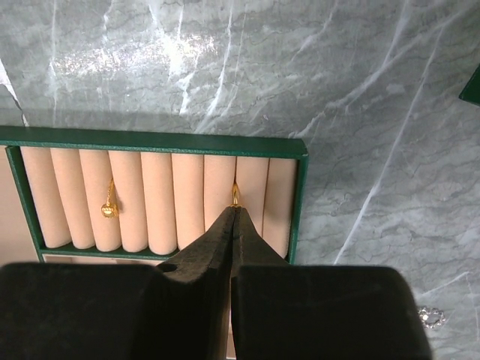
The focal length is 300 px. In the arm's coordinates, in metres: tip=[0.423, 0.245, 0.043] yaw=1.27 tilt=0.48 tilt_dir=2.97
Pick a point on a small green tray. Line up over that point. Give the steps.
Small green tray: at (13, 136)
Spot straight below the gripper: (240, 192)
Offset right in the picture ≈ -0.112 m
Offset up in the picture ≈ 0.037 m
Picture right, in the arm's axes = (cos(yaw), sin(yaw)) = (cos(1.27), sin(1.27)) = (0.296, 0.955)
Picture up, in the arm's axes = (-sin(yaw), cos(yaw)) = (-0.955, 0.296)
Move = offset right × picture right + offset up × picture up = -0.112 × (0.296, 0.955) + 0.037 × (-0.955, 0.296) = (-0.068, -0.096) m
Target = tip + move = (0.423, 0.245) + (-0.068, -0.096) = (0.355, 0.149) m
Length of the move = √((-0.068)² + (-0.096)²) = 0.118 m
Lined up before the move (within 0.02 m)? 0.118 ≥ 0.02, so no
